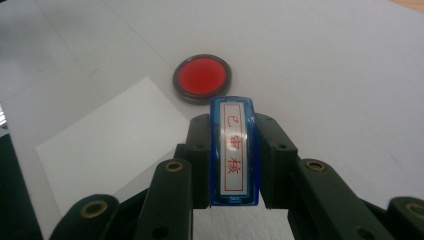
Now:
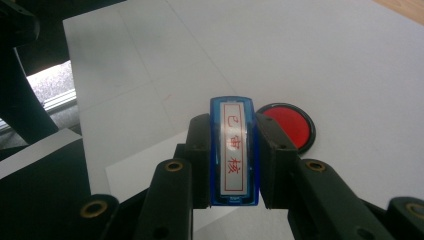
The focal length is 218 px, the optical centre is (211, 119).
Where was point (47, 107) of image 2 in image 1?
out of view
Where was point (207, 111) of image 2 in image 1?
[134, 76]
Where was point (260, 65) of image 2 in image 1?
[181, 27]
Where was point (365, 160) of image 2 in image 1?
[277, 88]
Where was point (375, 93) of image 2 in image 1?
[283, 33]
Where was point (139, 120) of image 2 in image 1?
[67, 97]
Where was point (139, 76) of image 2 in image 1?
[63, 57]
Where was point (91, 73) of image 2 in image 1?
[10, 63]
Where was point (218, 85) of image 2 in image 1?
[142, 51]
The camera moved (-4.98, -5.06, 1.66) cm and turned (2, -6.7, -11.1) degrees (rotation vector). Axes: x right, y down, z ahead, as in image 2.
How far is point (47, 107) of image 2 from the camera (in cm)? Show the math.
In image 1: out of view, so can't triangulate
Estimated depth ≈ 130.0 cm
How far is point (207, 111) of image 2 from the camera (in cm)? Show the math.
In image 1: (134, 76)
Lens distortion: small
Corrected for the turn = (134, 76) rotated by (-2, 6.7, 11.1) degrees = (170, 74)
Disparity in x = 170 - 207 = -37 px
Pixels from centre = 170 - 211 = -41 px
Depth = (focal length × move right - pixels from centre × move ahead) / disparity = (218 × (-4.98) - (-41) × 1.66) / (-37) = (-1085.64 - (-68.06)) / (-37) = -1017.58 / (-37) = 27.5 cm
